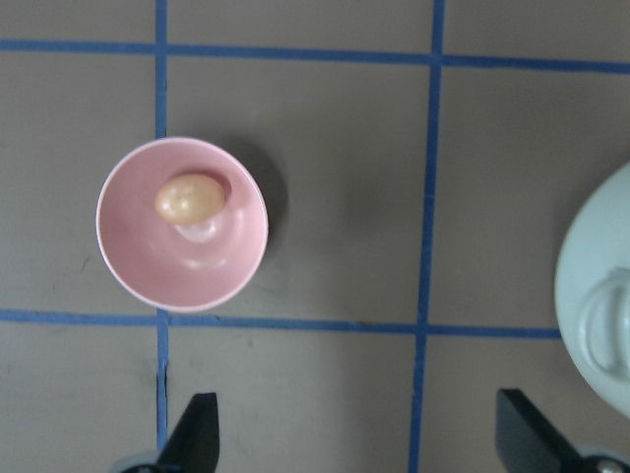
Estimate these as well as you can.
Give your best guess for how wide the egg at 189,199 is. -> 0.06 m.
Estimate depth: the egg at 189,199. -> 0.38 m.
